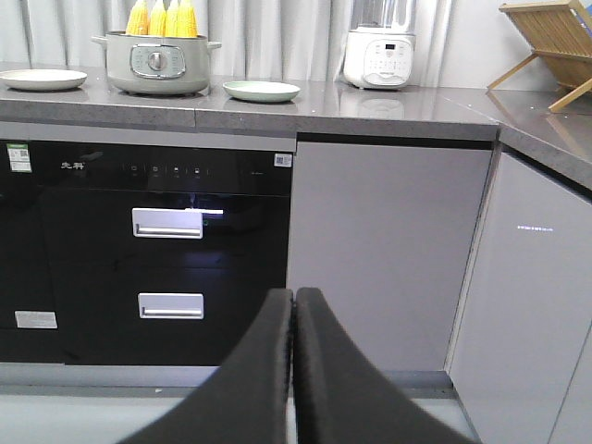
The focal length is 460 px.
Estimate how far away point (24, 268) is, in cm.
114.6
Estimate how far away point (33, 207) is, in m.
1.085
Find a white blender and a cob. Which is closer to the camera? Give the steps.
White blender: at (381, 37), depth: about 137.1 cm
Cob: at (139, 16), depth: about 115.7 cm
Compare the depths: 115.7 < 137.1
Answer: cob
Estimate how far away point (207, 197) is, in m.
1.096
